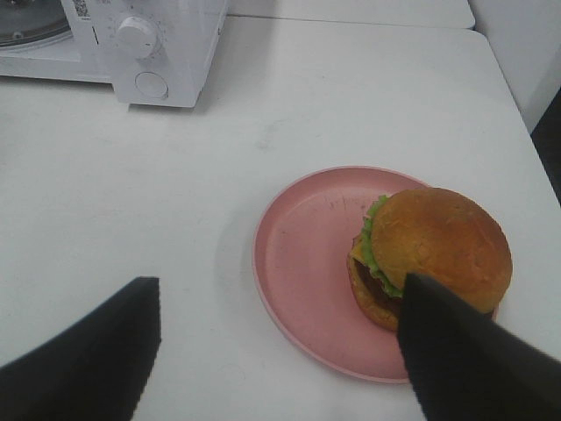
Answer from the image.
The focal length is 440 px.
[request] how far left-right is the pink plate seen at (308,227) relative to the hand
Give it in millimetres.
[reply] 34 millimetres to the right, approximately.
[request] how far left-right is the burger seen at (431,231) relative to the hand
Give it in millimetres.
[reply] 111 millimetres to the right, approximately.
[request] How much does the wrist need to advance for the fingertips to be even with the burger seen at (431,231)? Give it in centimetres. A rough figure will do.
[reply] About 18 centimetres, forward only.
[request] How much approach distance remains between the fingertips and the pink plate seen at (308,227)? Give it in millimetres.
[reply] 282 millimetres more.
